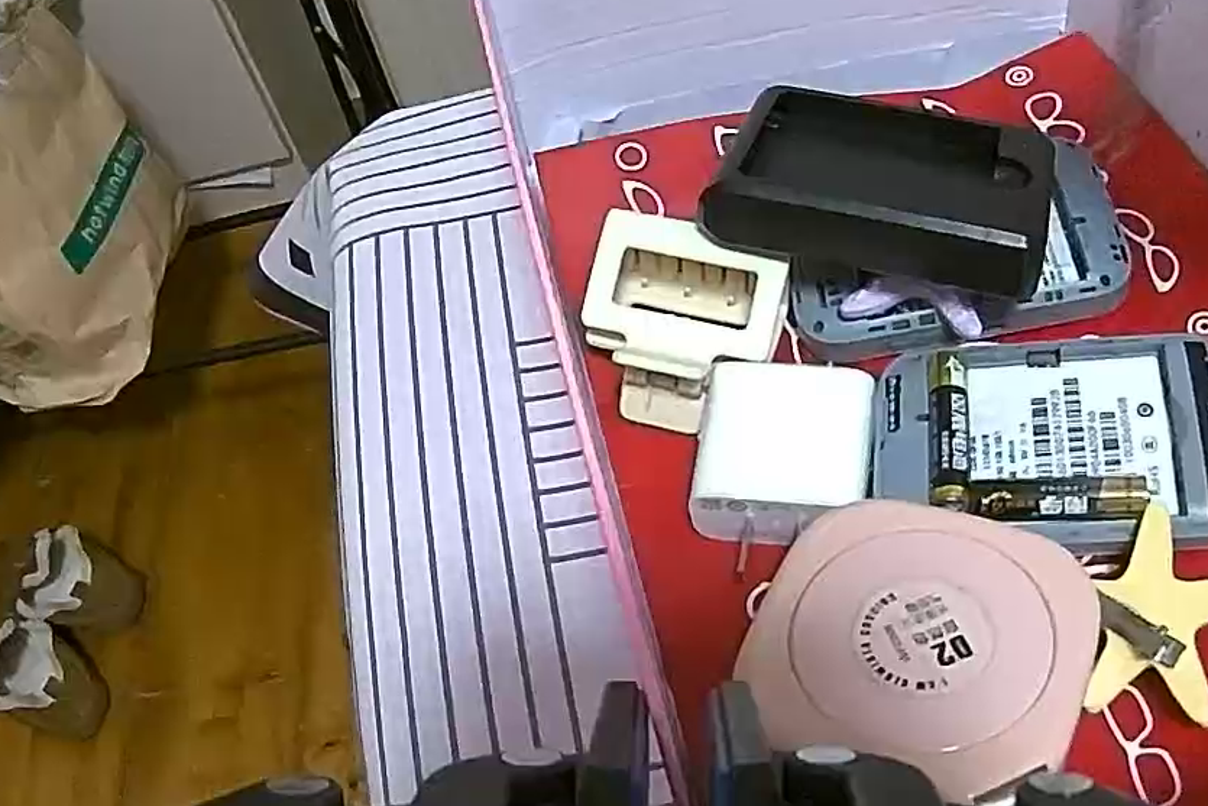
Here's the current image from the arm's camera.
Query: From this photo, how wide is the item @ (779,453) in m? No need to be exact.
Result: Looks like 0.04 m.
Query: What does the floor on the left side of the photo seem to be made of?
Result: The floor seems to be made of wood.
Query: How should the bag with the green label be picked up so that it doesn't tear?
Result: Gently, supporting its base
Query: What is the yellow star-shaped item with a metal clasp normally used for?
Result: It is normally used for clipping hair in place.
